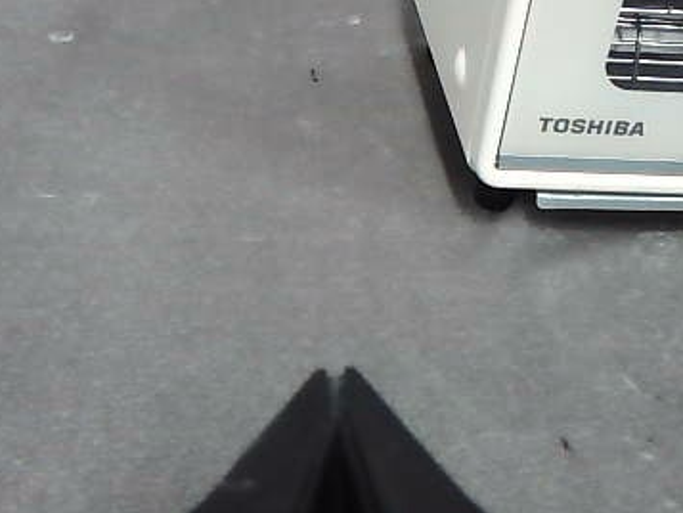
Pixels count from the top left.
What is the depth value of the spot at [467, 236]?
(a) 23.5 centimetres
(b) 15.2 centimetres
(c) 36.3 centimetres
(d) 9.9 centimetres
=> c
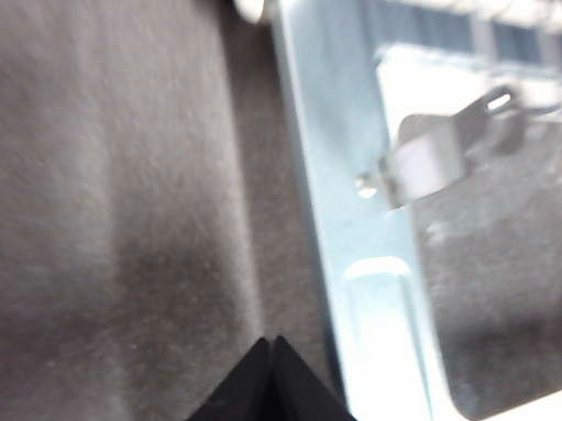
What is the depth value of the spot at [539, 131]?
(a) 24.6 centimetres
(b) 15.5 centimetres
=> a
